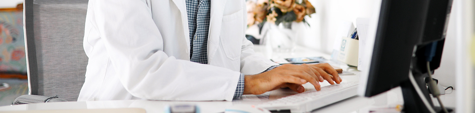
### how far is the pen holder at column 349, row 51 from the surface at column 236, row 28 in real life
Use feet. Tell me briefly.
The distance is about 1.3 ft.

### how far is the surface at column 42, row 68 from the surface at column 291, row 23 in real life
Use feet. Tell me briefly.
The distance is about 3.6 ft.

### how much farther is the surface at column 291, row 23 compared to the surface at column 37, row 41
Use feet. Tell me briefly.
The gap is 2.2 ft.

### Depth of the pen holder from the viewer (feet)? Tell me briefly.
Maybe 4.5 ft.

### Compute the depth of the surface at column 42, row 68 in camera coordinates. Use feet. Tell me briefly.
I'd say 4.0 ft.

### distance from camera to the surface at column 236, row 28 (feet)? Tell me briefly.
4.2 ft from the camera.

